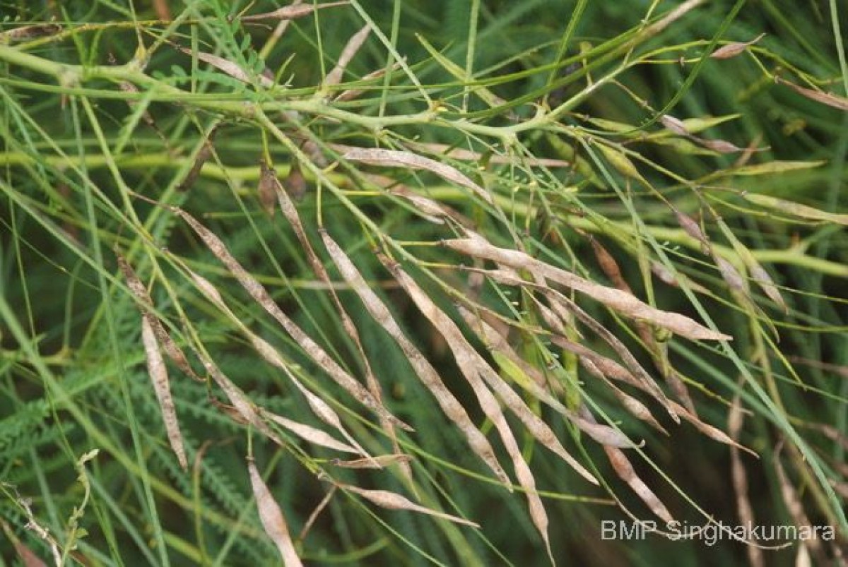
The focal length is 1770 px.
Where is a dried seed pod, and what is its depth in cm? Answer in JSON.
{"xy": [588, 288], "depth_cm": 58.6}
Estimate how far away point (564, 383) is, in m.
0.619
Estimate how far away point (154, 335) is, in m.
0.613
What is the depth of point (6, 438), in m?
0.780
